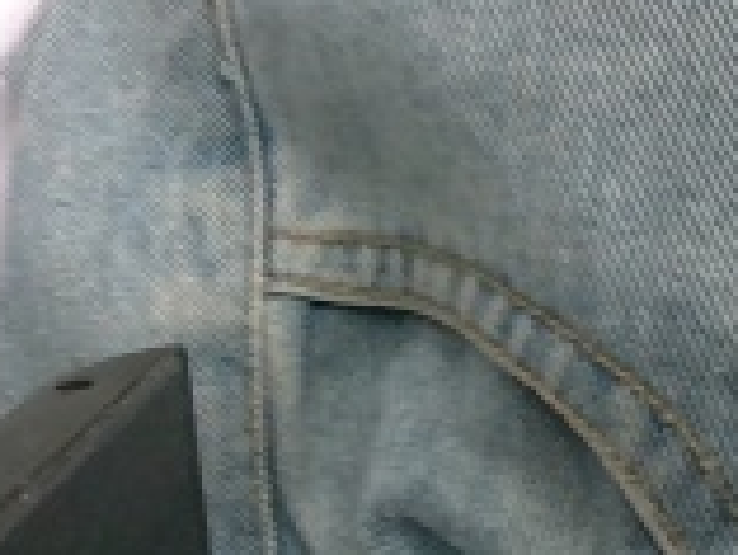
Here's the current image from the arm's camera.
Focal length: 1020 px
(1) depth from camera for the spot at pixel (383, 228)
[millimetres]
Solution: 143 millimeters.
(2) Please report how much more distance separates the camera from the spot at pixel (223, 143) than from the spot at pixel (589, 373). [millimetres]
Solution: 46 millimeters.
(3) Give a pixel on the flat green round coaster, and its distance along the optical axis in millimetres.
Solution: No flat green round coaster visible.
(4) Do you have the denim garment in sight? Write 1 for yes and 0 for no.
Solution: 1
